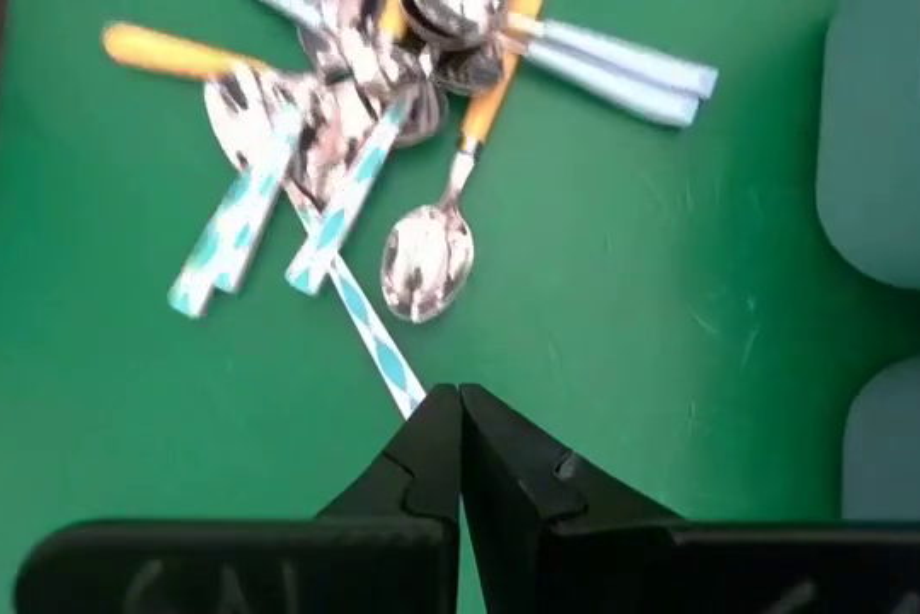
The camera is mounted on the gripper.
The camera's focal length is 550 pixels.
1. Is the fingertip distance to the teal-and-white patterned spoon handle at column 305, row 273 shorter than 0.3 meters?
yes
